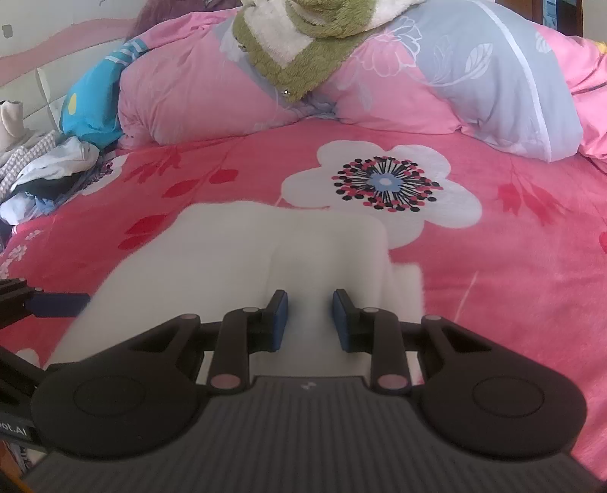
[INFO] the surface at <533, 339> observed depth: 15.7 centimetres
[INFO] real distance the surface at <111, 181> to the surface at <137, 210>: 19.2 centimetres
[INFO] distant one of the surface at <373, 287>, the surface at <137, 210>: the surface at <137, 210>
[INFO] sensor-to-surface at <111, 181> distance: 46.5 centimetres
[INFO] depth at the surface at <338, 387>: 5.5 centimetres
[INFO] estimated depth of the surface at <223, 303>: 14.6 centimetres
